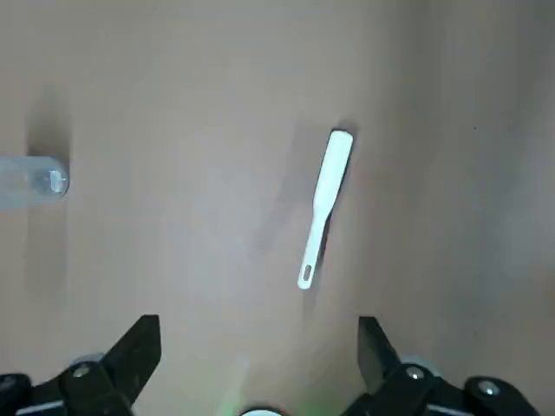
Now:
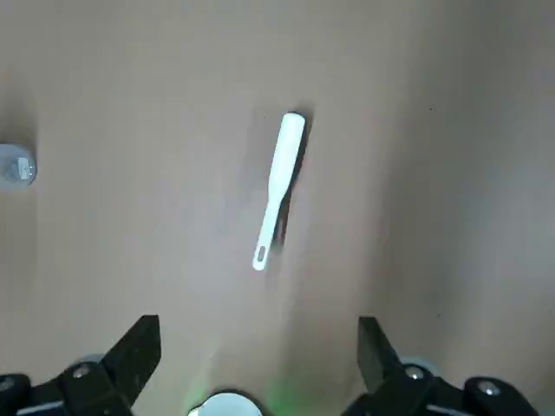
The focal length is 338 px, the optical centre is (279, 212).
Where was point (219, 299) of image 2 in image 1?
[255, 316]
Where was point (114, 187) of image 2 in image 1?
[150, 201]
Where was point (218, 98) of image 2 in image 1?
[261, 112]
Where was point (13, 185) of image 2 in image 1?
[44, 198]
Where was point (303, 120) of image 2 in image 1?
[350, 137]
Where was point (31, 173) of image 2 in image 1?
[64, 186]
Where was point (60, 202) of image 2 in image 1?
[92, 215]
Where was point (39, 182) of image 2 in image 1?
[71, 194]
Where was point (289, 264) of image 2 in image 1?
[328, 281]
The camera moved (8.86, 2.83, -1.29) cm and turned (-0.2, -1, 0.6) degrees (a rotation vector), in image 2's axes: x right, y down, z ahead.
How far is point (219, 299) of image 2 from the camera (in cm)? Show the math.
Same point in image 1: (255, 316)
Lens distortion: small
With the camera's turn undone = (255, 316) rotated by (0.2, 1, -0.6) degrees = (262, 315)
Disparity in x = 262 - 219 = 43 px
Pixels from centre = 262 - 279 = -17 px
Depth = (focal length · move right - pixels from centre · move ahead) / disparity = (338 · 8.86 - (-17) · (-1.29)) / 43 = (2994.68 - 21.93) / 43 = 2972.75 / 43 = 69.1 cm
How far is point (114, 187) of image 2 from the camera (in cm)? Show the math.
Same point in image 1: (150, 201)
Lens distortion: small
With the camera's turn undone = (150, 201) rotated by (0.2, 1, -0.6) degrees = (157, 201)
Disparity in x = 157 - 114 = 43 px
Pixels from centre = 157 - 279 = -122 px
Depth = (focal length · move right - pixels from centre · move ahead) / disparity = (338 · 8.86 - (-122) · (-1.29)) / 43 = (2994.68 - 157.38) / 43 = 2837.3 / 43 = 66.0 cm
